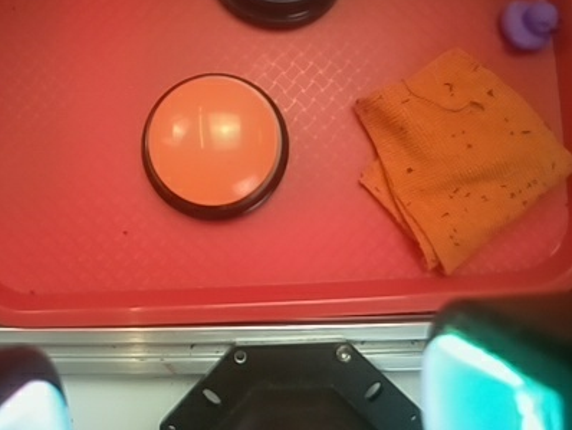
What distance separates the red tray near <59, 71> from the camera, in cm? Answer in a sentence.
The distance between the lens and the red tray near <59, 71> is 30.6 cm.
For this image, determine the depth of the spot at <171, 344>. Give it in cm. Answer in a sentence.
The depth of the spot at <171, 344> is 30.3 cm.
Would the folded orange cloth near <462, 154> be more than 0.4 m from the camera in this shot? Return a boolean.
false
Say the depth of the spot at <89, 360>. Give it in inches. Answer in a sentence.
The spot at <89, 360> is at a depth of 11.7 in.
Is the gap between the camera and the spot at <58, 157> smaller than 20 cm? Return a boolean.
false
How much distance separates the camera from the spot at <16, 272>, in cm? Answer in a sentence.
Seen from the camera, the spot at <16, 272> lies at a depth of 29.7 cm.
